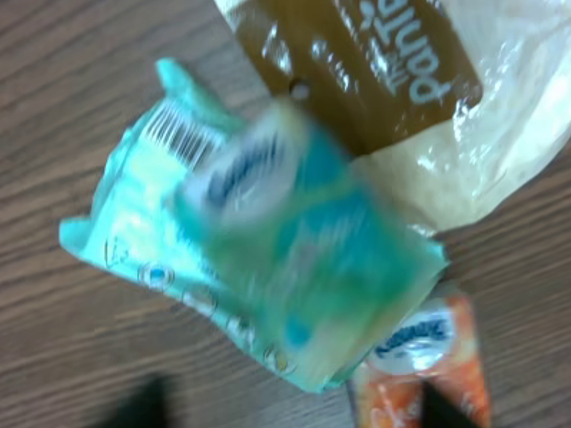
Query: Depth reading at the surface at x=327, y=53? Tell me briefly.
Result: Maybe 16.1 centimetres.
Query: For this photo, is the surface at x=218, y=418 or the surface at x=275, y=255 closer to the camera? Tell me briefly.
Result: Going with the surface at x=275, y=255.
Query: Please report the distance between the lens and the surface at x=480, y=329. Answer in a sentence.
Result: Its depth is about 19.8 centimetres.
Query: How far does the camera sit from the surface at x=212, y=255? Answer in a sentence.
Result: It's 14.1 centimetres away.
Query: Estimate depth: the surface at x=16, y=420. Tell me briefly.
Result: 21.6 centimetres.
